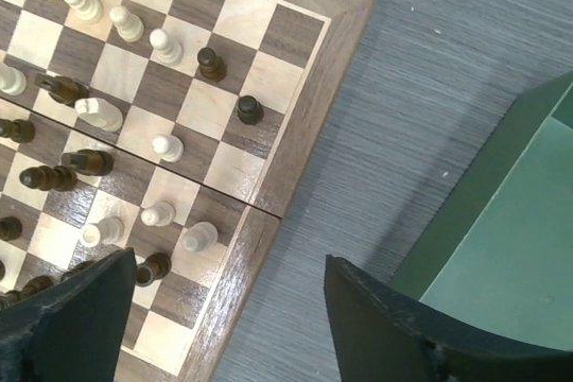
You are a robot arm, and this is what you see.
The fingertips would come level with the board seen at (287,41) after a forward move of 16 cm.
Compared with the jaws, the board seen at (287,41) is off to the right.
Measured sideways from the fingers, the position of the dark brown rook seen at (88,162) is 8 cm to the left.
The forward distance from the fingertips along the gripper's pointing direction to the dark brown rook seen at (88,162) is 9 cm.
